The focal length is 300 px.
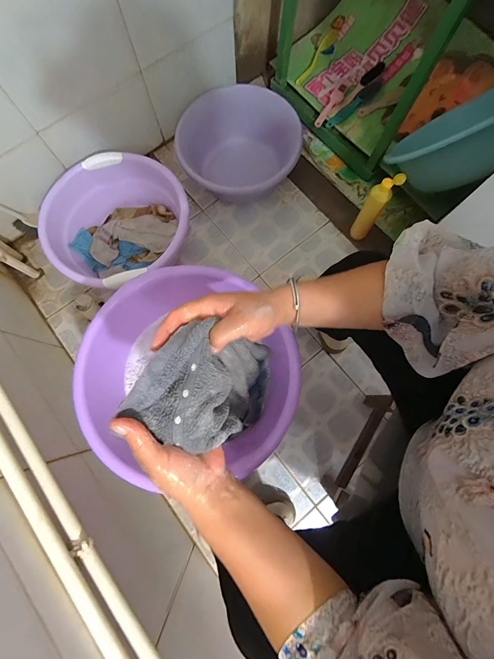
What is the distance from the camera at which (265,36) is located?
97.2 cm

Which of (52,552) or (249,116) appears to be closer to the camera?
(52,552)

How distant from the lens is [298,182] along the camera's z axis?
979 mm

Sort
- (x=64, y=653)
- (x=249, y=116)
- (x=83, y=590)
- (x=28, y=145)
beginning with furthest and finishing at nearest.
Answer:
(x=249, y=116)
(x=28, y=145)
(x=83, y=590)
(x=64, y=653)

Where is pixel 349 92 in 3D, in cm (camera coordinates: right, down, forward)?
(32.2, -74.5, 94.6)

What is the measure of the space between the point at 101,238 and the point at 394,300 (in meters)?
0.865

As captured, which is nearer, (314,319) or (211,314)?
(211,314)

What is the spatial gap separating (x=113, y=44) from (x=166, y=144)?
31.5cm

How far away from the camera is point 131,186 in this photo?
0.918 meters

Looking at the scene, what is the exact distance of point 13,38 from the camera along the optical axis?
26.43 inches

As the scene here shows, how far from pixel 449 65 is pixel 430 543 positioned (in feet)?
4.203

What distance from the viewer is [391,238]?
36.32 inches

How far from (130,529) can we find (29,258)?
2.773 feet

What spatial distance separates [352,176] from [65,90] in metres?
0.845

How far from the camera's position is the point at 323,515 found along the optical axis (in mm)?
772

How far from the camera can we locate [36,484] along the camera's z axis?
1.438 feet

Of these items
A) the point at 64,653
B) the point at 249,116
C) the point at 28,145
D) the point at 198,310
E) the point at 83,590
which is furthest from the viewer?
the point at 249,116

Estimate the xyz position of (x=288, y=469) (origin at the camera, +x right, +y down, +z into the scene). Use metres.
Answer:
(0.113, 0.379, 0.813)

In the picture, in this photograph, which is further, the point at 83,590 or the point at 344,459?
the point at 344,459

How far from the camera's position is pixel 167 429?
0.276 m

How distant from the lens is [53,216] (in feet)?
2.705

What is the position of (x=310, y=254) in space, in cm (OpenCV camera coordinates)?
(19.3, -23.0, 92.2)

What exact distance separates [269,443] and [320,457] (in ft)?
1.363
